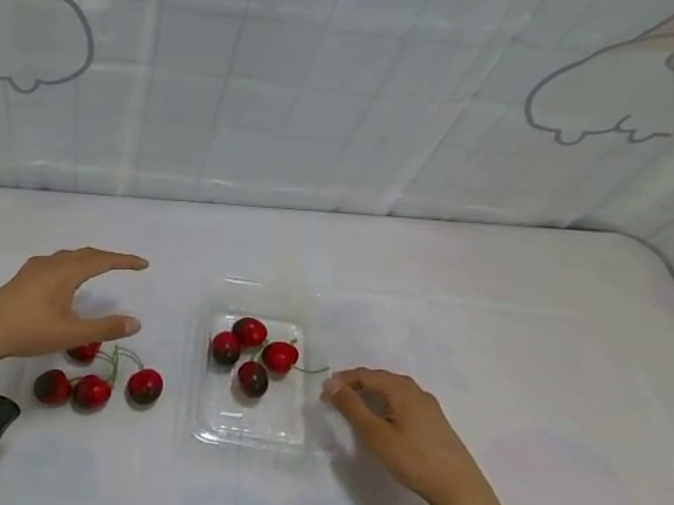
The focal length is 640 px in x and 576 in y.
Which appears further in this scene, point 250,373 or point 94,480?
point 250,373

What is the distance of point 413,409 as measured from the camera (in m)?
0.549

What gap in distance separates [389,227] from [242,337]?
26.3 centimetres

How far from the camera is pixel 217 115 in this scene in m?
0.606

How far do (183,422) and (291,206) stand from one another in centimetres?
30.9

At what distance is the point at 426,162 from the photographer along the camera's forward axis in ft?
2.384

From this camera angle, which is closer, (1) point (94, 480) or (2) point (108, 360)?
(1) point (94, 480)

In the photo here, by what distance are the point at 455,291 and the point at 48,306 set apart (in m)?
0.456

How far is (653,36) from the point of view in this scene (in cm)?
59.1

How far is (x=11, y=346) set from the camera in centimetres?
41.6

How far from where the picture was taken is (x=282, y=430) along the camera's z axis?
1.987ft

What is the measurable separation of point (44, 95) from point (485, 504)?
1.697 feet

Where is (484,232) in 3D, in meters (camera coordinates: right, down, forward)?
(0.171, -0.030, 0.837)

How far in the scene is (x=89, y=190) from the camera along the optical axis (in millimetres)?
692

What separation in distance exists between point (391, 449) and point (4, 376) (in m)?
0.339

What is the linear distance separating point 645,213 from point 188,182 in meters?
0.526

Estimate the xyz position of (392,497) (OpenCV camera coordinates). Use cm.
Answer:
(4.0, 22.3, 59.1)

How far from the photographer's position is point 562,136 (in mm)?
697

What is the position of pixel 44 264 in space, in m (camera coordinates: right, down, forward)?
(-0.240, 0.015, 0.500)

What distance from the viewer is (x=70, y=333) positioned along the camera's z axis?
0.445m
